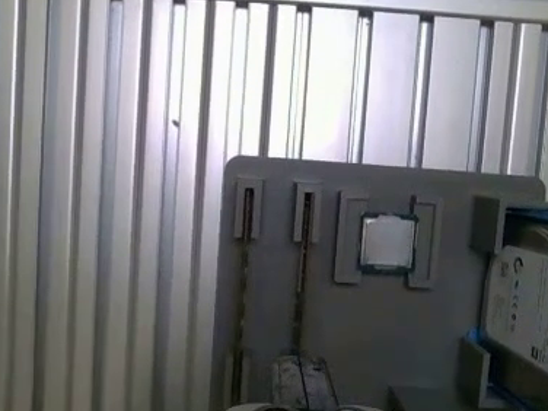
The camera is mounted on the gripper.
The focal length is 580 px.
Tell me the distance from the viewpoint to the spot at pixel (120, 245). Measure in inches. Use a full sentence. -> The z-distance from the camera to the spot at pixel (120, 245) is 14.7 in.
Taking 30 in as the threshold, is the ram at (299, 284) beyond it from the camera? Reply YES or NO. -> NO.
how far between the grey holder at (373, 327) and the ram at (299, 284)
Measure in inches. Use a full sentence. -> The segment joining the grey holder at (373, 327) and the ram at (299, 284) has a length of 2.2 in.
